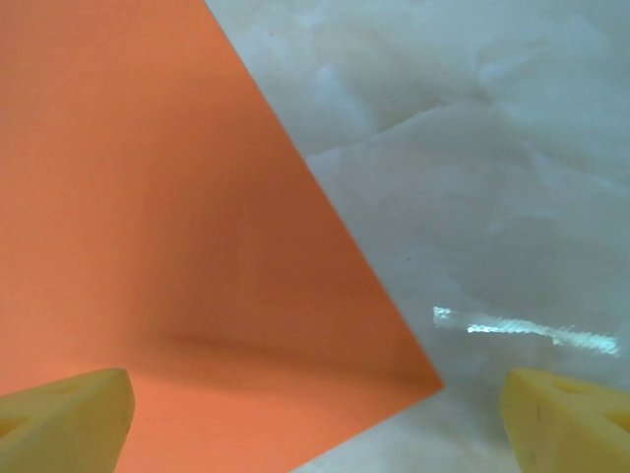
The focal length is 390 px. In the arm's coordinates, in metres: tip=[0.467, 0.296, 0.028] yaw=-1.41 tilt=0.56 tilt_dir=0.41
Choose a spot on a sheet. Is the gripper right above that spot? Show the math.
Sheet: pixel (167, 246)
Going straight down, the gripper lands at: (325, 371)
Gap right in the image ~ -0.048 m
Gap up in the image ~ 0.035 m
Image right, in the arm's axes = (cos(yaw), sin(yaw)) = (cos(-1.41), sin(-1.41)) = (0.160, -0.987)
Image up, in the arm's axes = (-sin(yaw), cos(yaw)) = (0.987, 0.160)
Move = gap right * image right + gap up * image up = -0.048 * (0.160, -0.987) + 0.035 * (0.987, 0.160) = (0.027, 0.053) m
Goal = tip + move = (0.467, 0.296) + (0.027, 0.053) = (0.494, 0.349) m
Distance to move = sqrt(0.027**2 + 0.053**2) = 0.059 m
Lined up (within 0.02 m)? 0.059 >= 0.02, so no
